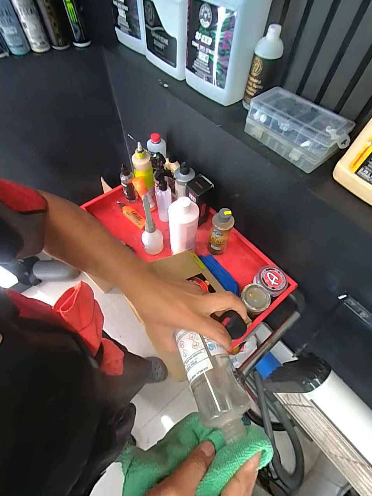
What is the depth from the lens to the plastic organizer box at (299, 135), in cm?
50.9
